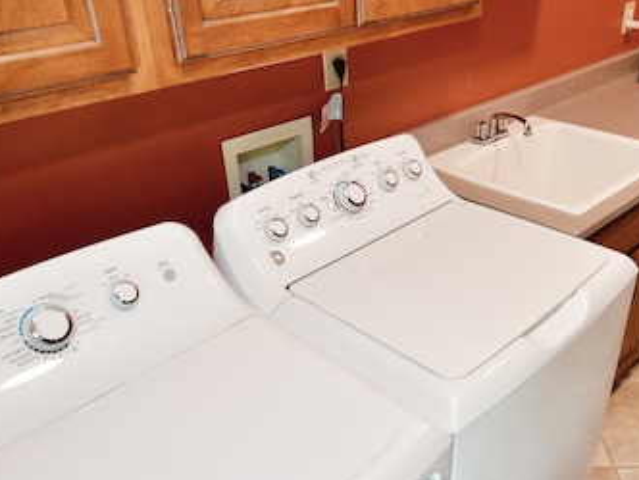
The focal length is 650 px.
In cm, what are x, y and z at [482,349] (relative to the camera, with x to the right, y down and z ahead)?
(27, 18, 103)

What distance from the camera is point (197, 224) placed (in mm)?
1515

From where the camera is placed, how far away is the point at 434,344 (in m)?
1.05

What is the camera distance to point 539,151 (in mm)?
2075

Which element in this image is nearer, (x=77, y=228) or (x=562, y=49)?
(x=77, y=228)

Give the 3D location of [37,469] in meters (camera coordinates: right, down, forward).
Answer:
(-0.38, 0.31, 0.89)

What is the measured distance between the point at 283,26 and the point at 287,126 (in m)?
0.53

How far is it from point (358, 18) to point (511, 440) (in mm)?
783

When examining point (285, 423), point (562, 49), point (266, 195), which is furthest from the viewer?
point (562, 49)

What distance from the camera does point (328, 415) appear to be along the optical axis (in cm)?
92

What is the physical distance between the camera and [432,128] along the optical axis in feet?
6.25

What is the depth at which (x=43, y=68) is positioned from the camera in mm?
856

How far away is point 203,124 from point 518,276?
0.74 m

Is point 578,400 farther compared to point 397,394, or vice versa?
point 578,400

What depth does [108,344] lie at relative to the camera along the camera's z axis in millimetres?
1072

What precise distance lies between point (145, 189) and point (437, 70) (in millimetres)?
942

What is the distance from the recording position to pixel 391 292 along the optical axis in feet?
3.97

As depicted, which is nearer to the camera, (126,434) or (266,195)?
(126,434)

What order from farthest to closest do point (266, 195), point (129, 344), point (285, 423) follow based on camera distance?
1. point (266, 195)
2. point (129, 344)
3. point (285, 423)

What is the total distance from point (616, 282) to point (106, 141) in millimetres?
1037

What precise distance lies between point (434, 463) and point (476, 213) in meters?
0.74

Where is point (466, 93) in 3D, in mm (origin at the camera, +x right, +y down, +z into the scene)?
(464, -451, 2023)

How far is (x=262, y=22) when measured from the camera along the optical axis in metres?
1.04
